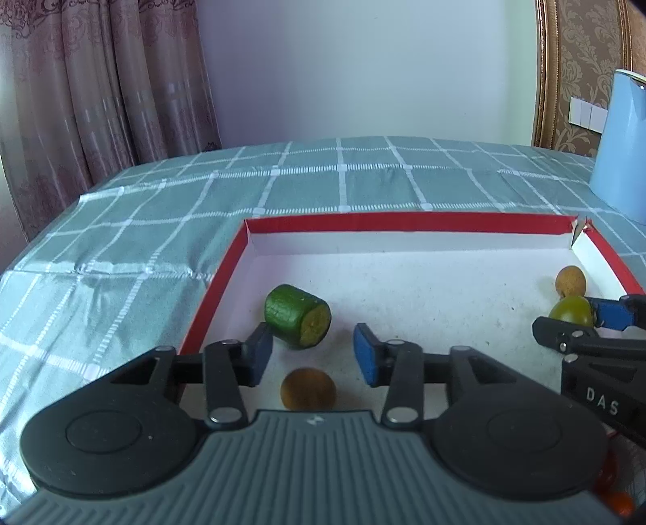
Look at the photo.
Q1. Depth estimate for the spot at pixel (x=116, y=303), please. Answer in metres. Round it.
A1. 0.22 metres

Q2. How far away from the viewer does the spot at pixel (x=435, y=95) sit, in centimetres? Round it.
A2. 87 centimetres

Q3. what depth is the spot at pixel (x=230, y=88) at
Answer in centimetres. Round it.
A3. 105 centimetres

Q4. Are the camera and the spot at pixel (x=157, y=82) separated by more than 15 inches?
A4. yes

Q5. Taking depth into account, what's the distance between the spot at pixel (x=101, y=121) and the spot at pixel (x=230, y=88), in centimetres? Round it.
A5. 58 centimetres

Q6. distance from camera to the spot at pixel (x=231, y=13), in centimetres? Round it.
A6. 84 centimetres

